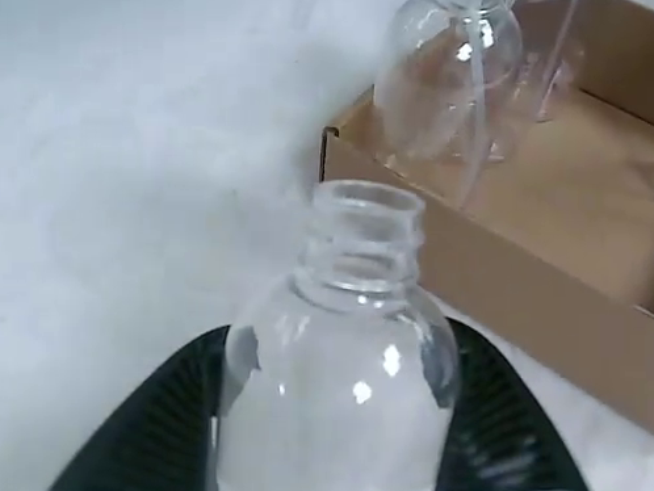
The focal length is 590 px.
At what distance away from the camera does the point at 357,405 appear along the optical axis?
10.6 cm

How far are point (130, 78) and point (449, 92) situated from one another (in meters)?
0.194

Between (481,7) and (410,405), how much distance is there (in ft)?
0.343

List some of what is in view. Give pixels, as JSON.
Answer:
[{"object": "uncapped bottle", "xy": [365, 233]}]

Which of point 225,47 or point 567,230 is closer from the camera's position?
point 567,230

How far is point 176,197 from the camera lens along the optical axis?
25.8 centimetres

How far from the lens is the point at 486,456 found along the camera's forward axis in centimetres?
8.8

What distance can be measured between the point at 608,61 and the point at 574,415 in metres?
0.164

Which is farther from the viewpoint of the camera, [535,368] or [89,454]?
[535,368]

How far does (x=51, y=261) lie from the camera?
0.235 metres

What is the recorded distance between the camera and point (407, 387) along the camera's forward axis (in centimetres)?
10.6

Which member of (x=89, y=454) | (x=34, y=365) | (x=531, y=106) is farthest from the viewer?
(x=531, y=106)

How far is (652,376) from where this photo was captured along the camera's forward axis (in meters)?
0.180

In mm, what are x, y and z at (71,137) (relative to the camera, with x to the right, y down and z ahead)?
(-117, -50, 277)

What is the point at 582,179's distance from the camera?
0.263m

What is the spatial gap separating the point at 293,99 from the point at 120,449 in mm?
235

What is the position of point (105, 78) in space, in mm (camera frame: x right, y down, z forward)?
(-111, -84, 303)

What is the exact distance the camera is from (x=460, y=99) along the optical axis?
0.169m
